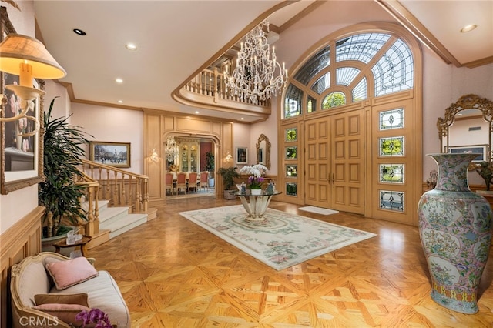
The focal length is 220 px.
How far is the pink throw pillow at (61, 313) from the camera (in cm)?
120.2
